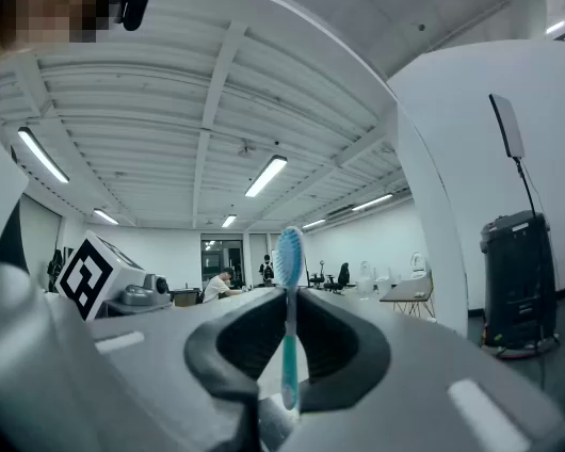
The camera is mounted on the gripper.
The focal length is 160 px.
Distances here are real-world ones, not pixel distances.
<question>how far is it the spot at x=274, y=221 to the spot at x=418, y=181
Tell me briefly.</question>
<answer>It's about 4.00 m.</answer>
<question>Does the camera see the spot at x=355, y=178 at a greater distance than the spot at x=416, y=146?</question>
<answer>Yes.</answer>
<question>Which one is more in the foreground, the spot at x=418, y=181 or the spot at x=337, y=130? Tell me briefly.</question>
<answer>The nearer one is the spot at x=418, y=181.</answer>
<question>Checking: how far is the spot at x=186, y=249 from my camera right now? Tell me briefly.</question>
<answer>Somewhere near 4.38 m.</answer>
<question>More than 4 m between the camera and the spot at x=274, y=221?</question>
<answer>Yes.</answer>
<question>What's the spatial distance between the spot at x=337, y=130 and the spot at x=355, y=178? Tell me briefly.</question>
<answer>Somewhere around 1.55 m.</answer>
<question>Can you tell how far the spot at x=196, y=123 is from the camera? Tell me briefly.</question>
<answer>1.38 m from the camera.</answer>
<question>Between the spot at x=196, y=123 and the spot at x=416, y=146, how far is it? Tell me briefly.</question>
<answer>My estimate is 2.09 m.</answer>
